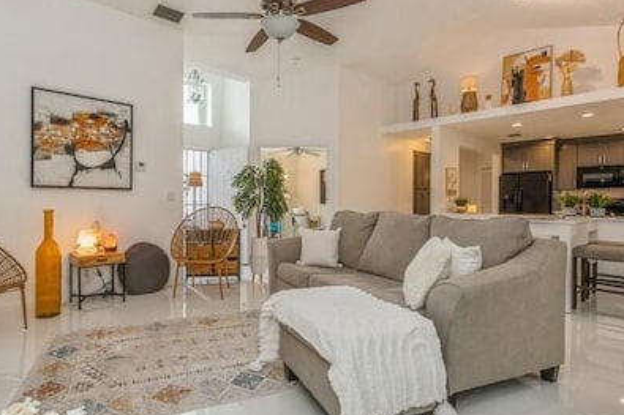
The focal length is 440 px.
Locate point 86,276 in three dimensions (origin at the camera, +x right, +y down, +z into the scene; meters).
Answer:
(-2.38, 0.73, 4.45)

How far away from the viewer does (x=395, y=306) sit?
91.8 inches

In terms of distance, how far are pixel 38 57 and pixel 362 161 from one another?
4.54 meters

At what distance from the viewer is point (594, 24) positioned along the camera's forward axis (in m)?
5.53

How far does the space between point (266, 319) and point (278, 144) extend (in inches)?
170

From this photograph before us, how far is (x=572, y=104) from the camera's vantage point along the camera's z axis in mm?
5323

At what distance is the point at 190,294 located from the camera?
4.82m

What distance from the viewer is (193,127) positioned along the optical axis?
859 centimetres

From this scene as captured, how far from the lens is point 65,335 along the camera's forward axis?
10.7ft

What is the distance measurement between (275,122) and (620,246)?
4.43 metres

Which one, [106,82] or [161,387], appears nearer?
[161,387]

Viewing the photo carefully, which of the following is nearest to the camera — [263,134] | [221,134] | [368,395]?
[368,395]

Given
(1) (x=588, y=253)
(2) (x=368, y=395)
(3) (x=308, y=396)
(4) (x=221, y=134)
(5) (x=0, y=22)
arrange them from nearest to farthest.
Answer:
(2) (x=368, y=395) < (3) (x=308, y=396) < (5) (x=0, y=22) < (1) (x=588, y=253) < (4) (x=221, y=134)

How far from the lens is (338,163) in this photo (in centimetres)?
660

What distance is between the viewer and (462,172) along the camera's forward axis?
7.77 meters

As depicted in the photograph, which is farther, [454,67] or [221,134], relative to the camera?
[221,134]

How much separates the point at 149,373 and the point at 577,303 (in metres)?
4.24

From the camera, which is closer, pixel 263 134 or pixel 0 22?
pixel 0 22

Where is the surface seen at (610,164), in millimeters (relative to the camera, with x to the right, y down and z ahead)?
(4538, -657, 7313)

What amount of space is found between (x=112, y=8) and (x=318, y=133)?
3.23 m

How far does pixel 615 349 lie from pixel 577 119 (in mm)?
3672

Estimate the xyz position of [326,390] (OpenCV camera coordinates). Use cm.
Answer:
(5, 83, 204)

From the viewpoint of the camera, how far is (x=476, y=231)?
10.1ft
